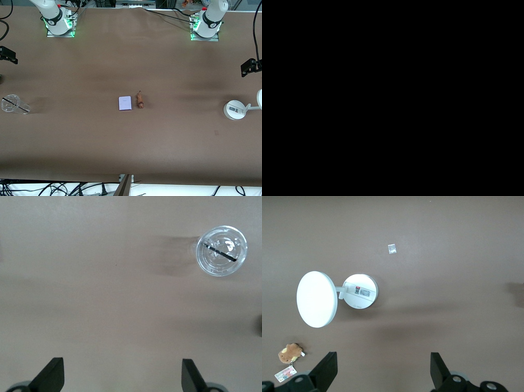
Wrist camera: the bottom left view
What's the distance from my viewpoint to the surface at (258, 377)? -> 60.0 centimetres.
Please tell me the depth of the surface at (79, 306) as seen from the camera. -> 59.0 centimetres.
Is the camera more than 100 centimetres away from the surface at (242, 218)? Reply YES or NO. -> NO.
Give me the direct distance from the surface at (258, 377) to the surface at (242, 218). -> 47.3 centimetres.
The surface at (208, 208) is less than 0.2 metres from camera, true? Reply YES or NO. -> NO.
